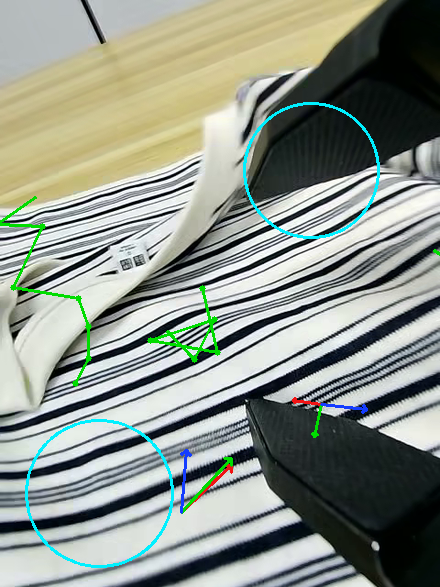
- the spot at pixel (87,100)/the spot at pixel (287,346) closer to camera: spot at pixel (287,346)
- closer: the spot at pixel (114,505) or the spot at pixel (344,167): spot at pixel (344,167)
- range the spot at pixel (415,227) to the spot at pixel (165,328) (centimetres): 12.9
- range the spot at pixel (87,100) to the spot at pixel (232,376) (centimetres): 42.3
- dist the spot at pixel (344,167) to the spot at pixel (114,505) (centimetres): 13.6
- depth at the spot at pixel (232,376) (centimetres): 11.7
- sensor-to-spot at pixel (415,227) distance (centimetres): 13.2
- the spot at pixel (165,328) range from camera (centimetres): 13.6
